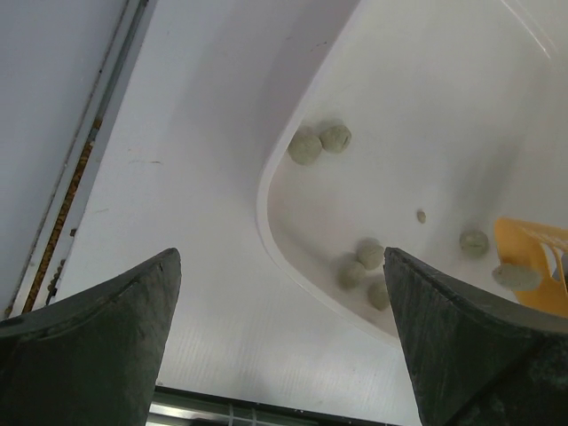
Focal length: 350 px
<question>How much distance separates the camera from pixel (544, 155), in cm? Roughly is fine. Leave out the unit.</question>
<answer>47</answer>
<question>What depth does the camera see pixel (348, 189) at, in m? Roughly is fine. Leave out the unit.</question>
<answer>0.40</answer>
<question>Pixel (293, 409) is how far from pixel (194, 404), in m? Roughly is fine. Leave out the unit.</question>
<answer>0.11</answer>
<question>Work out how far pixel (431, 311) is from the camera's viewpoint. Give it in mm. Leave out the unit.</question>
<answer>101</answer>
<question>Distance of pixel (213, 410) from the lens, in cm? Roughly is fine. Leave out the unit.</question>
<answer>37</answer>
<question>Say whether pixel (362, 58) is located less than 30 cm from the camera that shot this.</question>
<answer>Nope.</answer>
